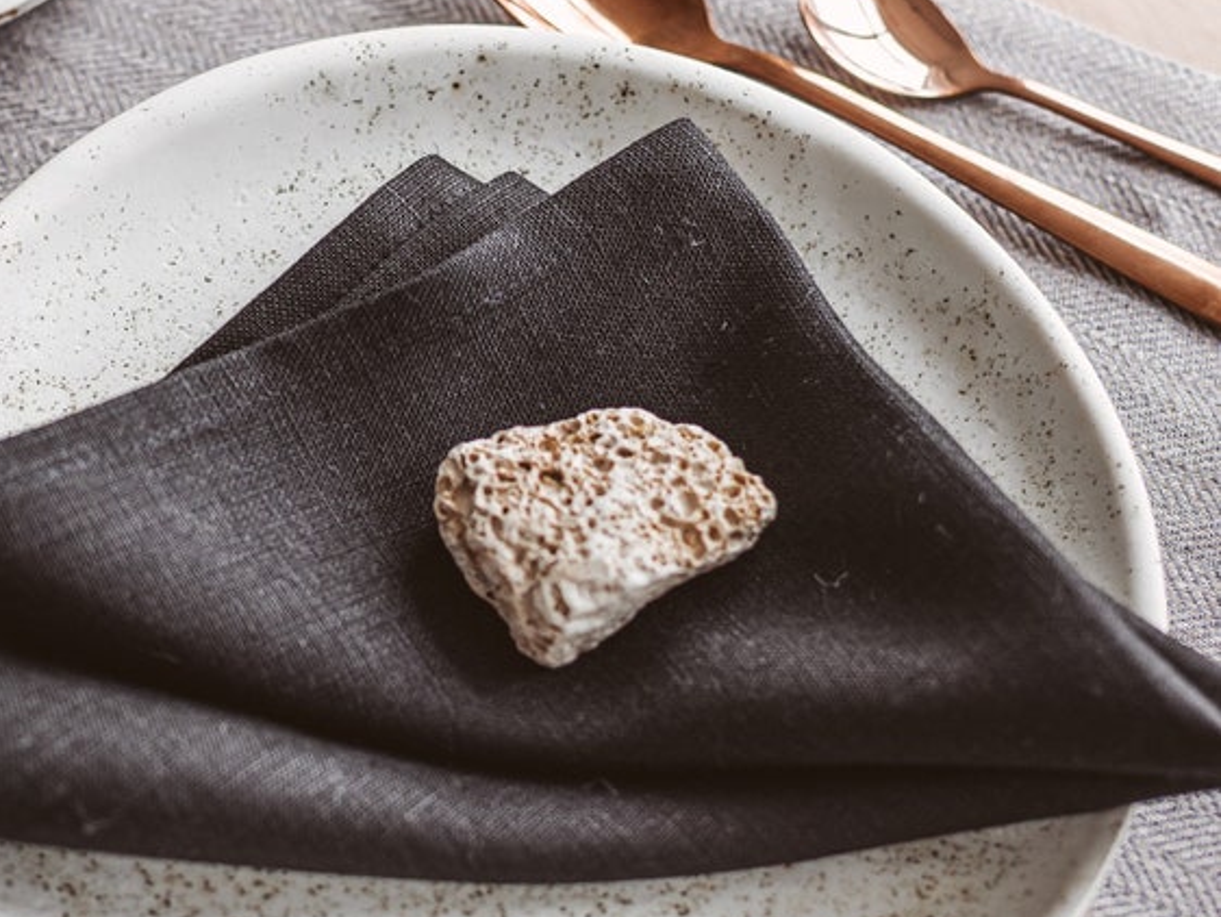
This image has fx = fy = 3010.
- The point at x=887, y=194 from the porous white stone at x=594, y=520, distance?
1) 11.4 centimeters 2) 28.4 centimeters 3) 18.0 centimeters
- 1) 11.4 centimeters
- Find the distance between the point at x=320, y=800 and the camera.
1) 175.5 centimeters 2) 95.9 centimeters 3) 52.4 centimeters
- 3) 52.4 centimeters
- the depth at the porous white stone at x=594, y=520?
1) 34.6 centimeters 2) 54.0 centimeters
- 2) 54.0 centimeters
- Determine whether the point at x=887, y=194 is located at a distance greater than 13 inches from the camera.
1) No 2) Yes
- 2) Yes
